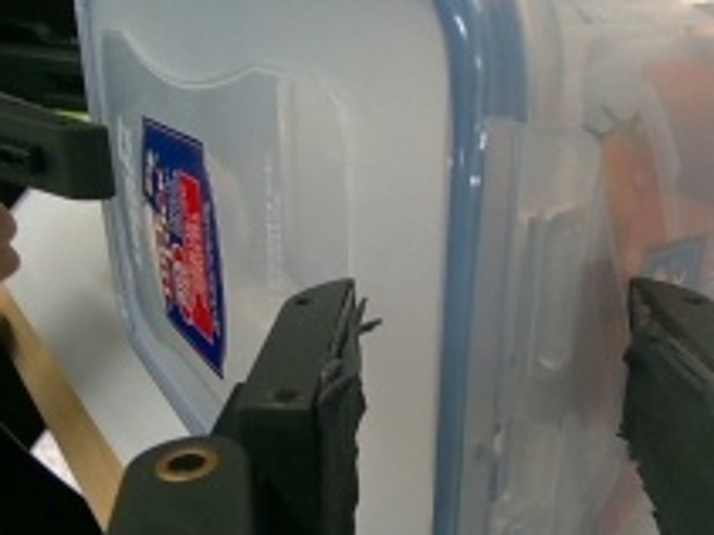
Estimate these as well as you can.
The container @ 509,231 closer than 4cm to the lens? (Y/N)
N
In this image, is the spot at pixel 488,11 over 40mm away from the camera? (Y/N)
Y
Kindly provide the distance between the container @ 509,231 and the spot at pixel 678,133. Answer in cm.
roughly 4.3cm
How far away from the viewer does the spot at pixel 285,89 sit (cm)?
Close to 15.3cm.
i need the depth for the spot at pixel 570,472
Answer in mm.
That's 111mm.
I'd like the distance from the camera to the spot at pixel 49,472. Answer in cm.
About 51.7cm from the camera.
